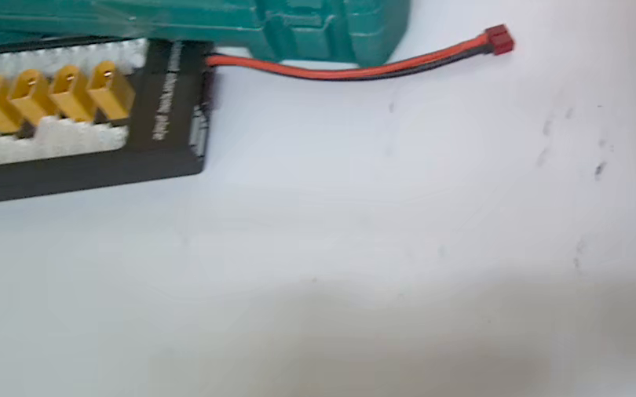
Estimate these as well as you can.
Q1. Estimate the camera's range to the point at x=535, y=63.
a: 17.5 inches b: 9.2 inches
A1. b: 9.2 inches

Q2. Give the depth of the point at x=568, y=47 relative to the camera.
a: 5.1 inches b: 9.2 inches c: 16.3 inches d: 29.1 inches
A2. b: 9.2 inches

Q3. Do you think the point at x=308, y=113 or the point at x=356, y=255 is closer to the camera?
a: the point at x=356, y=255 b: the point at x=308, y=113
A3. a: the point at x=356, y=255

Q4. What's the camera depth reading for the point at x=554, y=60?
a: 4.9 inches b: 9.1 inches c: 2.7 inches d: 1.5 inches
A4. b: 9.1 inches

Q5. Give me the depth of the point at x=514, y=327.
a: 4.8 inches b: 10.3 inches c: 15.0 inches d: 7.0 inches
A5. d: 7.0 inches

Q6. What distance separates the point at x=356, y=255 from the point at x=49, y=147?
a: 14.4 inches b: 5.0 inches c: 8.5 inches d: 2.9 inches
A6. b: 5.0 inches

Q7. Please verify whether the lens is less than 6 inches from the point at x=49, y=147.
a: Yes b: No
A7. b: No

Q8. Measure the straight-line distance from the point at x=535, y=63 to the point at x=568, y=47.
a: 1.2 inches b: 0.8 inches
A8. b: 0.8 inches

